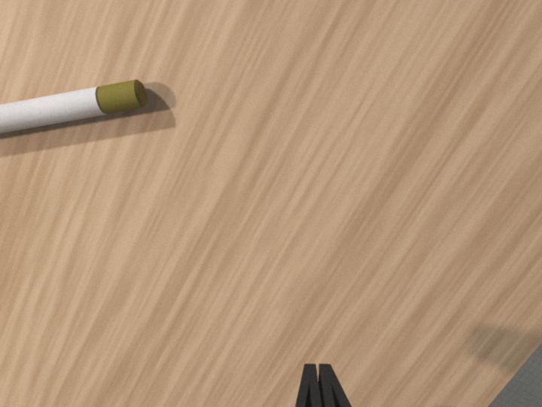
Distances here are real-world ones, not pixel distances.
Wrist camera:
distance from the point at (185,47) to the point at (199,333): 11.3 cm
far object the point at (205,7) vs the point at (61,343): the point at (61,343)
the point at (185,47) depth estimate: 14.1 cm
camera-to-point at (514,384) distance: 118.8 cm
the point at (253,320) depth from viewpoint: 16.8 cm
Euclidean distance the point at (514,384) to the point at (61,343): 137.4 cm
